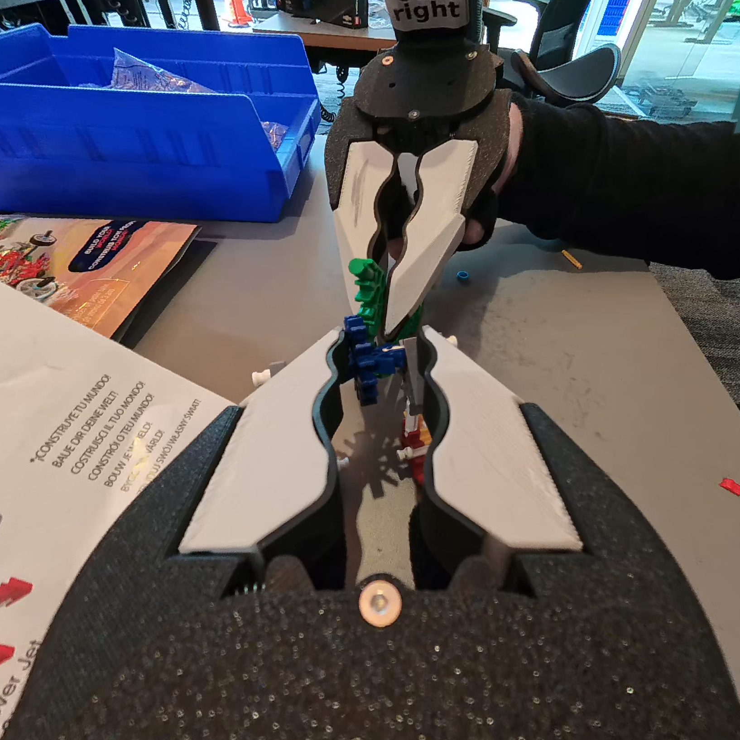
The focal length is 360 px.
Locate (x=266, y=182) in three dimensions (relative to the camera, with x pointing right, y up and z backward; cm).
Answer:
(-8.7, 15.9, -31.4)

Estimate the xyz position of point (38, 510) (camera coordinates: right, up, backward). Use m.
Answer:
(-0.071, -0.030, -0.082)

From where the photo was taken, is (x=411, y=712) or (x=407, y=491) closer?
(x=411, y=712)

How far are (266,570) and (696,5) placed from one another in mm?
5266

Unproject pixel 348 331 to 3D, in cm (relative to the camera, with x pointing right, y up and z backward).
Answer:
(-0.8, 1.5, -13.7)

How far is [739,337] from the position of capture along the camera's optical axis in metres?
1.266

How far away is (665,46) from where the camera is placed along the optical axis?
311.8cm

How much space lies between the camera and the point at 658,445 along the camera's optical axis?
20.2 centimetres

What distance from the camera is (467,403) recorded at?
3.67 inches

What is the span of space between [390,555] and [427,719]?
0.445 feet

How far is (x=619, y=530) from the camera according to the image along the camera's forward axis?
62 millimetres

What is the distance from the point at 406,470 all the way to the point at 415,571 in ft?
0.158

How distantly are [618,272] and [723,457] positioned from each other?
0.563ft

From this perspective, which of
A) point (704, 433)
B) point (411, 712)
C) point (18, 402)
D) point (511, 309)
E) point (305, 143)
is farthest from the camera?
point (305, 143)

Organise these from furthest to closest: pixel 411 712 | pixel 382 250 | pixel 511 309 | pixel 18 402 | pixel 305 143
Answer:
pixel 305 143 → pixel 511 309 → pixel 382 250 → pixel 18 402 → pixel 411 712

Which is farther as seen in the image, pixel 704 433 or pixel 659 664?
pixel 704 433

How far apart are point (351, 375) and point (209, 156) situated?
263 millimetres

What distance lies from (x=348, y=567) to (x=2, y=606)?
0.119 m

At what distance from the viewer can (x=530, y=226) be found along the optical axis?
0.301 meters

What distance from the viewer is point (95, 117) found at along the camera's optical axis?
0.281 m

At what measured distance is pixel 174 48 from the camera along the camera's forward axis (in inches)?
15.90

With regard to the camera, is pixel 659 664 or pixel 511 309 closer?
pixel 659 664

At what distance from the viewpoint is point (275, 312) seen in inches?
10.70
